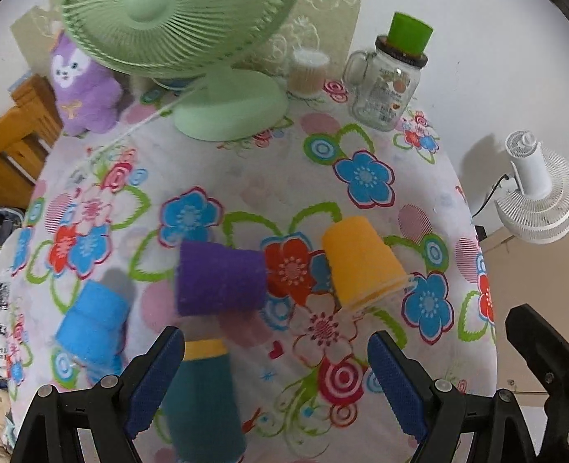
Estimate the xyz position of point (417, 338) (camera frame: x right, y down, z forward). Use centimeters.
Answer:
(14.8, 11.3, 23.3)

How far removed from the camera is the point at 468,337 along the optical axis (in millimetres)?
236

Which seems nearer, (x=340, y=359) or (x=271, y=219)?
(x=340, y=359)

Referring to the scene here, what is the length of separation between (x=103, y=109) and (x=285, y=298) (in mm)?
397

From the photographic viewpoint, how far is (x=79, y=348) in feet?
0.475

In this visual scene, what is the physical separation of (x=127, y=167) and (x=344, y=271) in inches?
12.13

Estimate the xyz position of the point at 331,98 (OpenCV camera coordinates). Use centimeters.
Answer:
(7.9, -22.5, 38.2)

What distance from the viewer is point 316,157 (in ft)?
1.050

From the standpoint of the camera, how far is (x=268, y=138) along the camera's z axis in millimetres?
328

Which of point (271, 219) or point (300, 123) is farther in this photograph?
point (300, 123)

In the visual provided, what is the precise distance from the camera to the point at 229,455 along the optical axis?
14.2cm

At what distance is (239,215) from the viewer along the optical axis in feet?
0.905

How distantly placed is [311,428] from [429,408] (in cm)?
18.8

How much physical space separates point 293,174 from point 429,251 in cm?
19.3

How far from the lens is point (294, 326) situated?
232mm

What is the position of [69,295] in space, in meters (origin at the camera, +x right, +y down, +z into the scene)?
(-0.263, 0.069, 0.218)

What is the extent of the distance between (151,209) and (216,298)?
0.158 metres

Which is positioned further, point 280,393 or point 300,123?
point 300,123

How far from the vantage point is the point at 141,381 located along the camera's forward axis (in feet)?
0.215

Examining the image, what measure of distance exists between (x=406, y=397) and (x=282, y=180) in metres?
0.264

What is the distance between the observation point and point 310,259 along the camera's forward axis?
261mm
